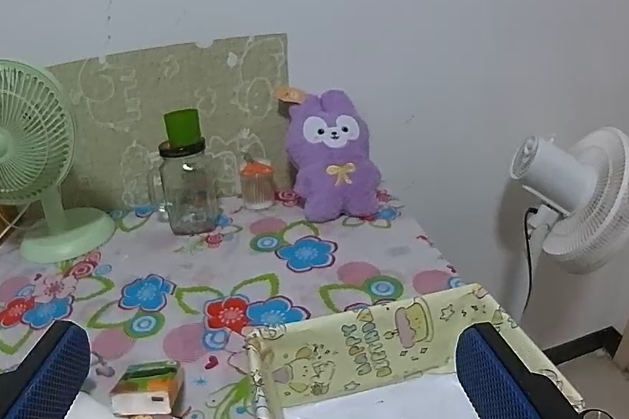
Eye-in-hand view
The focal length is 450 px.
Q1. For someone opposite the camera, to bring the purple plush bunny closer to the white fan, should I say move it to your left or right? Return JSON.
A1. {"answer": "left"}

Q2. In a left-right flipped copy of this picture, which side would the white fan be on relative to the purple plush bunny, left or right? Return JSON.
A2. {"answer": "left"}

